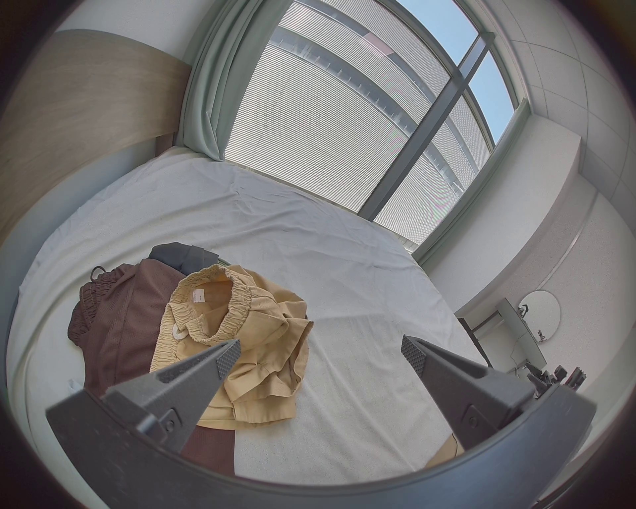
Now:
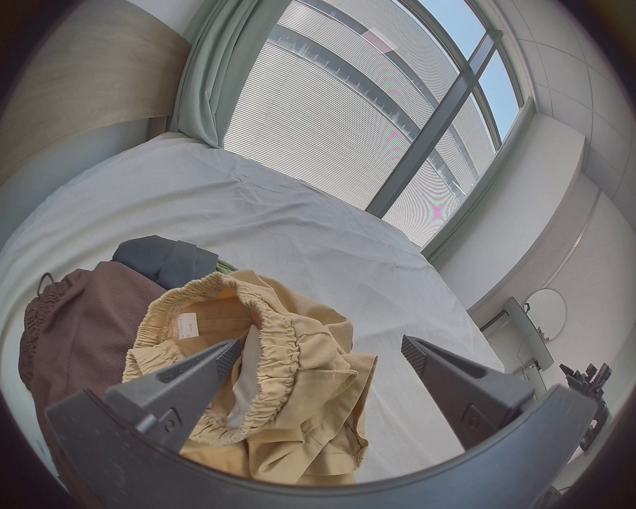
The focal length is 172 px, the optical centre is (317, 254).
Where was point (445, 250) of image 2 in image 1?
[438, 250]
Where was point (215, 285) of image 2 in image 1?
[215, 271]
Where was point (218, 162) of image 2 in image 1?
[219, 176]
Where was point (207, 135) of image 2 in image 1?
[210, 149]
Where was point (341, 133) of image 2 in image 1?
[332, 143]
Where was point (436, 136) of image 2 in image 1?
[426, 138]
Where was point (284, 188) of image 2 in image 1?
[276, 197]
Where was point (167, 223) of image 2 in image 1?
[182, 232]
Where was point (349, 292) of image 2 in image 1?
[320, 285]
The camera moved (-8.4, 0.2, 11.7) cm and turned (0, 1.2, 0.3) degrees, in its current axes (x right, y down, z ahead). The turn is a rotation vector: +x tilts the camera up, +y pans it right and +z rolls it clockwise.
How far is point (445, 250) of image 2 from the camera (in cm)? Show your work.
In image 1: (438, 250)
Lens distortion: too large to triangulate
Estimated depth ~ 179.0 cm
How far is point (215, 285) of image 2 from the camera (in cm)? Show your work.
In image 1: (215, 271)
Lens distortion: too large to triangulate
Estimated depth ~ 12.6 cm
